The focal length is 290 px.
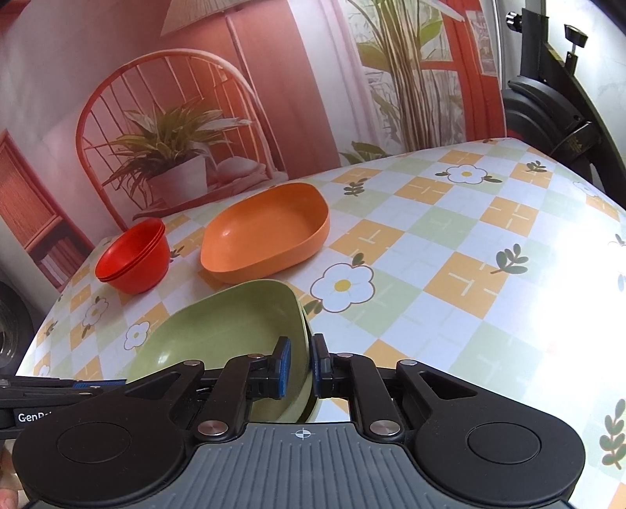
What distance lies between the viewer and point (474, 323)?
0.601ft

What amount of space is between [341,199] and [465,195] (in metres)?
0.156

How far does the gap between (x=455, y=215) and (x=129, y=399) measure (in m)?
0.309

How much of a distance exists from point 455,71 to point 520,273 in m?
0.470

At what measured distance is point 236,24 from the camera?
361 millimetres

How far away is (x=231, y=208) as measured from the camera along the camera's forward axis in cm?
37.1

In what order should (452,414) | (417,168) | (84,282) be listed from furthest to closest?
1. (84,282)
2. (417,168)
3. (452,414)

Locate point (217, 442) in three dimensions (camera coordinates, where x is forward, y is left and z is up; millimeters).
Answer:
(52, 17, -35)

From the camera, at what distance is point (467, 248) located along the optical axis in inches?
9.26

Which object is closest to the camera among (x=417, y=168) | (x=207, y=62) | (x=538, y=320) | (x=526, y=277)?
(x=538, y=320)

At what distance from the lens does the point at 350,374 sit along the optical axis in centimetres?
9.1

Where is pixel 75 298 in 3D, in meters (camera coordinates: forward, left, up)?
(0.427, 0.416, -0.046)

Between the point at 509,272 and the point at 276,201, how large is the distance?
285 millimetres

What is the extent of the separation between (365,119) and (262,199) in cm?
30.0

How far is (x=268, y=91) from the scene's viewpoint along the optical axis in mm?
463

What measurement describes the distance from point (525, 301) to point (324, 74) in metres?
0.489

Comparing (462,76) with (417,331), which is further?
(462,76)

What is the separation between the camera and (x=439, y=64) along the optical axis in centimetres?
41.0

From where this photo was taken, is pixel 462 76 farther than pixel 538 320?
Yes

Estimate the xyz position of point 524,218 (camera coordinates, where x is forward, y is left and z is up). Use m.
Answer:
(0.233, -0.233, 0.057)

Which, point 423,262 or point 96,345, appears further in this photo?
point 96,345

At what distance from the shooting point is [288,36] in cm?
38.9

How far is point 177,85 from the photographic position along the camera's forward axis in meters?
0.425
